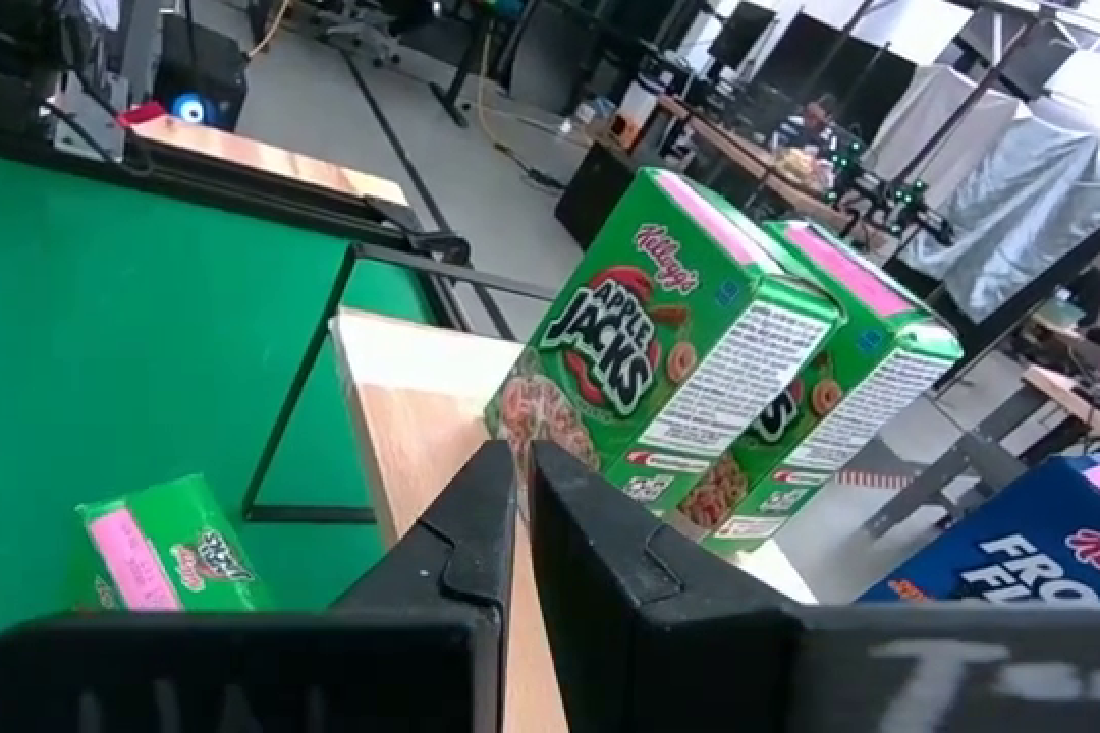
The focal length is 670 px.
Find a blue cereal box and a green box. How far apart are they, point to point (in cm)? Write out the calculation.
Blue cereal box: pixel (1033, 548), depth: about 17.6 cm
Green box: pixel (685, 326), depth: about 19.3 cm
Difference in the image plane: about 10.8 cm
Depth difference = 19.3 - 17.6 = 1.7 cm
Distance = sqrt(difference in the image plane^2 + depth difference^2) = sqrt(10.8^2 + 1.7^2) = 10.9 cm
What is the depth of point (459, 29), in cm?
470.2
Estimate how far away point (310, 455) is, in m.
0.429
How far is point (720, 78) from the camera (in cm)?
356.0
